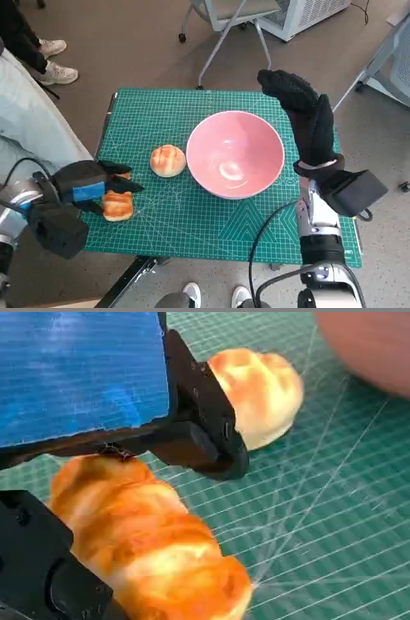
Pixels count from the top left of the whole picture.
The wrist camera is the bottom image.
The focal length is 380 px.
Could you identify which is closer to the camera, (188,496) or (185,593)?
(185,593)

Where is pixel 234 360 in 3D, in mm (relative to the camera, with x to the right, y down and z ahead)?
(18, -66, 241)

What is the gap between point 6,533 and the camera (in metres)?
0.073

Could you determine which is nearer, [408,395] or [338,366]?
[408,395]

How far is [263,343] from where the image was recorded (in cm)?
34.9

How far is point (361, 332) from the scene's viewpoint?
229mm

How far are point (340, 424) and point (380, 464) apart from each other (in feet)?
0.138

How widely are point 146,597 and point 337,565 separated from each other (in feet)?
0.355

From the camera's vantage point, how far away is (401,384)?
0.795ft

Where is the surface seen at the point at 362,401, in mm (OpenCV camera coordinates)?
(112, -46, 278)

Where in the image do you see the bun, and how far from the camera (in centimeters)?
(258, 393), 22.6 centimeters

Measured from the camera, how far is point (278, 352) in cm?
33.6

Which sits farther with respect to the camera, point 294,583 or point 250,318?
point 250,318

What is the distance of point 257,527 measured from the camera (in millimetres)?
206

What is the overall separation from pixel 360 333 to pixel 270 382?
2.33 inches

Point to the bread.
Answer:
[158,561]

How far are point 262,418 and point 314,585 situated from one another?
0.325ft

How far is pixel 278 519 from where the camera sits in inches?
8.21

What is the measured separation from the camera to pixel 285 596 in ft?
0.581
